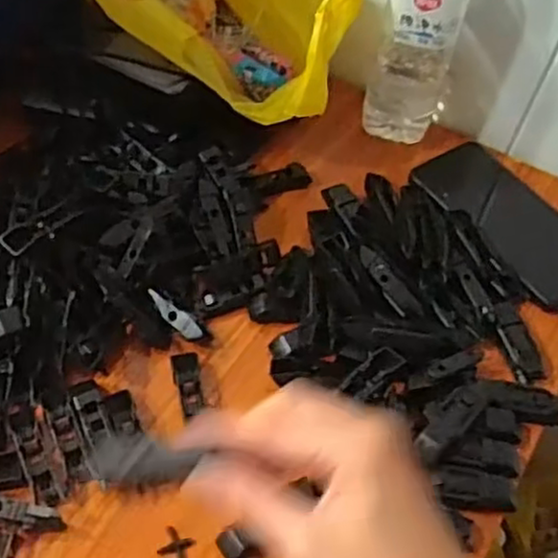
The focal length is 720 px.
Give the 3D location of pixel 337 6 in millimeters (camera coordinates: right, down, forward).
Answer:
(42, -200, 529)

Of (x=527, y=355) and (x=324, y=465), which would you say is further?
(x=527, y=355)

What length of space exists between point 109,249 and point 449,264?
251 millimetres

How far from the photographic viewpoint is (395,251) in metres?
0.534

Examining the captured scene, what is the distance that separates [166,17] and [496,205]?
0.373m

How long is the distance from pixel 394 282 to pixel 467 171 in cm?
26.5

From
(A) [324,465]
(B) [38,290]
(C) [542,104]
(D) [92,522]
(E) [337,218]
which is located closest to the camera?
(A) [324,465]

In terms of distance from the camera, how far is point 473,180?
2.400 ft

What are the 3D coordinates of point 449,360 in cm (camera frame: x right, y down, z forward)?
(11.5, 5.5, 49.7)

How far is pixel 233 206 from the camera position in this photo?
0.547 metres

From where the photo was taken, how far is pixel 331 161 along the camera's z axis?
25.15 inches

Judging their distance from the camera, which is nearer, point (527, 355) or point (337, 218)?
point (527, 355)

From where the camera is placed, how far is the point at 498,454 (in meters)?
0.462

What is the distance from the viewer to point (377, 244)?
53.7 centimetres

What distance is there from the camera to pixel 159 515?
42.7 centimetres

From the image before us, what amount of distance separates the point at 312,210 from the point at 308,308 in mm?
120

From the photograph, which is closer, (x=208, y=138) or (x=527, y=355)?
(x=527, y=355)

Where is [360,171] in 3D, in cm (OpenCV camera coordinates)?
(7.0, -9.4, 63.3)

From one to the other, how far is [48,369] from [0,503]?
0.301 ft

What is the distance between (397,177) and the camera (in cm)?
62.9

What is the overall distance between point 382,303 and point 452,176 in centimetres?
26.9

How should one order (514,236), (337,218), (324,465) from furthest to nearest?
(514,236) → (337,218) → (324,465)

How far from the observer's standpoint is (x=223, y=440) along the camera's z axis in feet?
1.005
